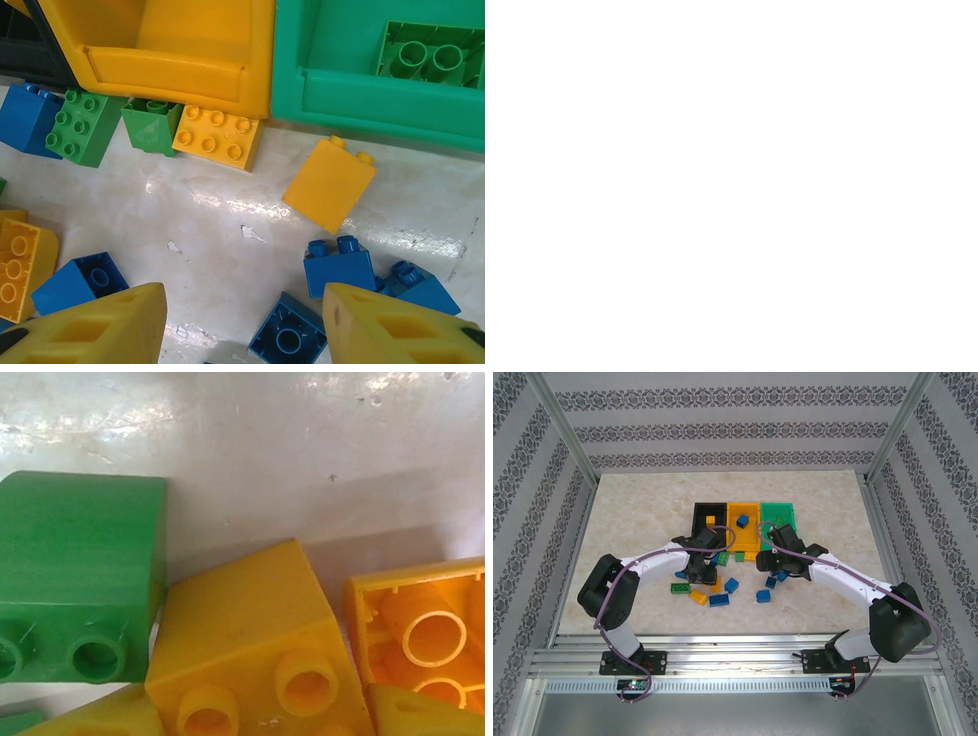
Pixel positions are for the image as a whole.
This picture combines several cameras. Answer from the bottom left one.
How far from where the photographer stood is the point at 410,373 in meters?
0.094

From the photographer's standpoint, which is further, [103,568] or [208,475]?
[208,475]

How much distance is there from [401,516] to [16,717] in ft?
0.336

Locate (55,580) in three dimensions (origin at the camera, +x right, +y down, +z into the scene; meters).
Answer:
(-0.030, 0.004, 0.077)

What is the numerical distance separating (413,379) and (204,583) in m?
0.063

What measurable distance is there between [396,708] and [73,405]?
8.4cm

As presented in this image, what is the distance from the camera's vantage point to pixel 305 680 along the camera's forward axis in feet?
0.247

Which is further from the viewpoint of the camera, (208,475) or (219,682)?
(208,475)

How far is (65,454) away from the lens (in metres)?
0.098

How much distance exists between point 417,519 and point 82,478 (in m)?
0.074

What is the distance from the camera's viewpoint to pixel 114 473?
0.326 ft

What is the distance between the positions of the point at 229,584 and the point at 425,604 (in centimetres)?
4.0

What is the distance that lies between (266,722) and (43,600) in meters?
0.041

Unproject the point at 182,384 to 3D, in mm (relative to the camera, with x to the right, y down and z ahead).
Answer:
(-12, -35, 93)

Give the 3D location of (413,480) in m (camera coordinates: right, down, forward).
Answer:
(0.039, -0.017, 0.102)

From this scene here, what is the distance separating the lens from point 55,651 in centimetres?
7.9

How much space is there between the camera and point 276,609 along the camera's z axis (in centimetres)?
8.0

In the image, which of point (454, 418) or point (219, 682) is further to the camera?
point (454, 418)

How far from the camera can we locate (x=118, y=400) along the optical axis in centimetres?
9.4

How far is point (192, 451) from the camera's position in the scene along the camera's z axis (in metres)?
0.098

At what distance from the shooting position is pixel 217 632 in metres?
0.080
